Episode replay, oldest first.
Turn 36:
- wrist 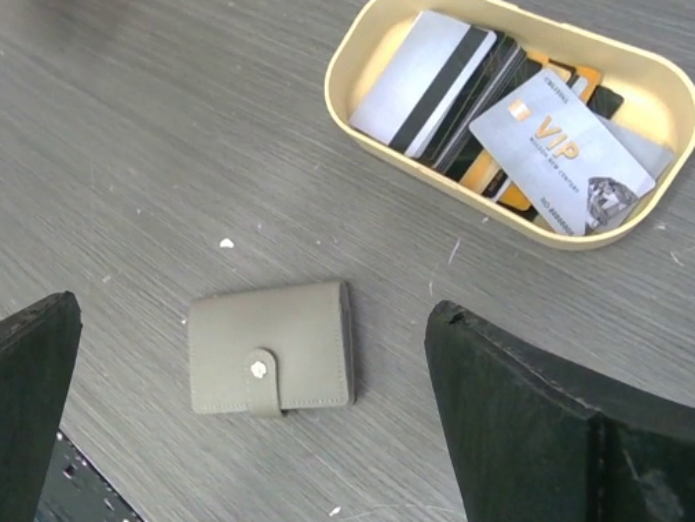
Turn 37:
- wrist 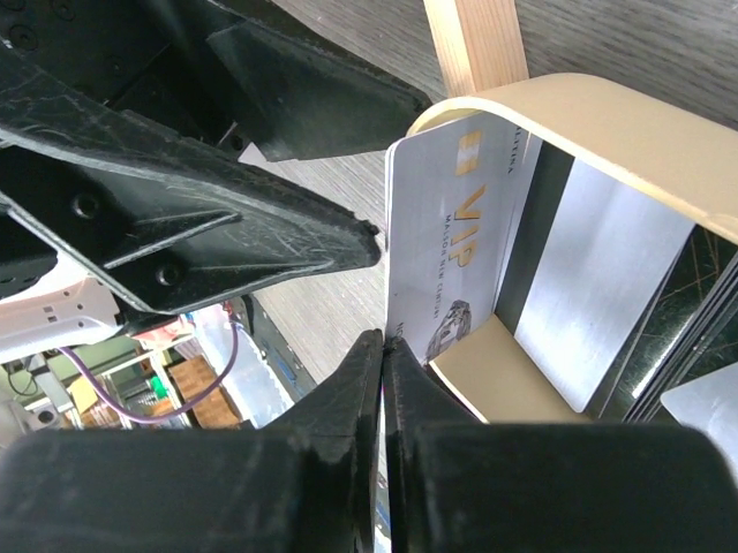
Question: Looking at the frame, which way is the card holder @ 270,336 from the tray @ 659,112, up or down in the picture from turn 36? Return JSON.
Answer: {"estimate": "down"}

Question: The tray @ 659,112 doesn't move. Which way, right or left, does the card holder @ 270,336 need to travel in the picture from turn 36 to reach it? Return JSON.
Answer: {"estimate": "right"}

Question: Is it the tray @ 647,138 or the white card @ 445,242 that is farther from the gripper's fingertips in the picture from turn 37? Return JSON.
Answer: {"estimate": "tray"}

